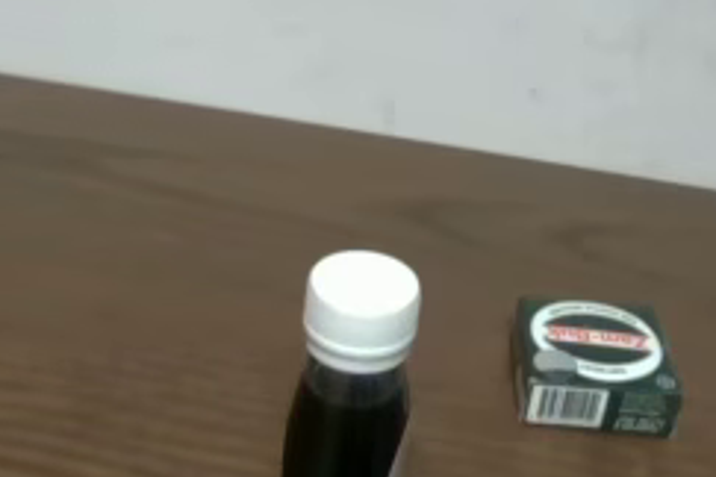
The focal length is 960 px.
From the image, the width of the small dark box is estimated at 6.5 cm.
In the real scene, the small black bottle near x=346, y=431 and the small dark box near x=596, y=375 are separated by 14.9 cm, point to point.
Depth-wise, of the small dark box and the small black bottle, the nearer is the small black bottle.
